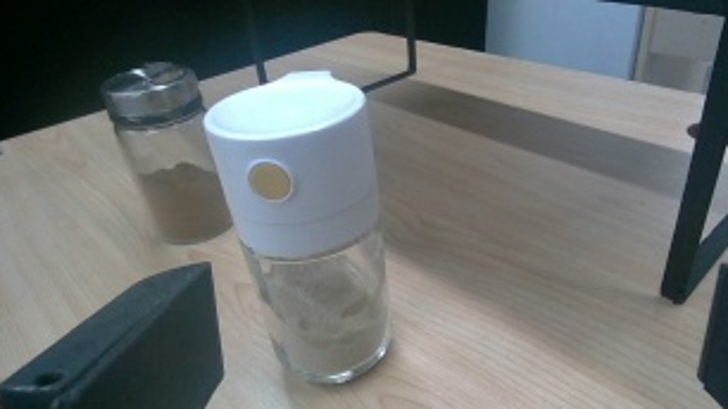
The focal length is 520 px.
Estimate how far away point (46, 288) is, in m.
0.38
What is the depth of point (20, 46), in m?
0.74
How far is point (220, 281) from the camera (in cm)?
36.8
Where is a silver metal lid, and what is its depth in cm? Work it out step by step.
Pixel: (153, 93)
Opposite edges: (107, 110), (195, 81)
Apparent size = sqrt((195 - 107)^2 + (110 - 81)^2) = 93 px
Actual size ≈ 6.2 cm
Distance = focal length * actual size / apparent size = 520 * 6.2 / 93 = 34.7 cm
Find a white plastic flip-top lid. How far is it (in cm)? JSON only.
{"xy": [289, 136], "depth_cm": 19.8}
